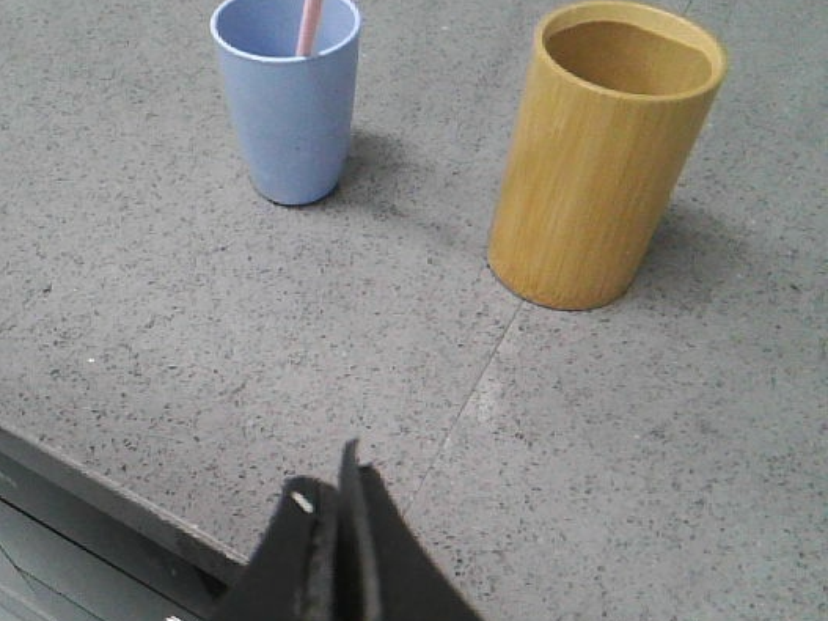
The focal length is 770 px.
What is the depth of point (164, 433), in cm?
36.7
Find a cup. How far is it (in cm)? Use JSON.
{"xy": [288, 102], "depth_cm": 40.2}
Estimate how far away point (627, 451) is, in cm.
35.7
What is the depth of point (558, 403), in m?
0.375
